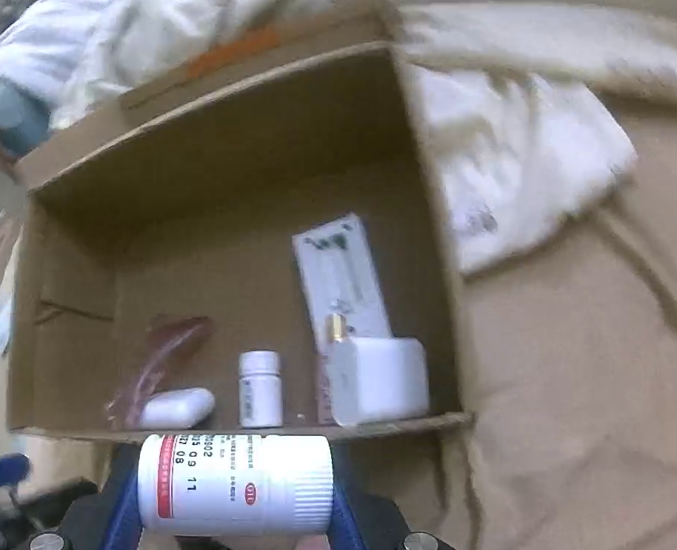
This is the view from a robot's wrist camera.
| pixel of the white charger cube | column 381, row 390 |
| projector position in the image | no projector visible |
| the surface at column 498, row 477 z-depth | 0.210 m |
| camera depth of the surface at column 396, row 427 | 0.168 m |
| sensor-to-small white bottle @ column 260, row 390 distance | 0.266 m |
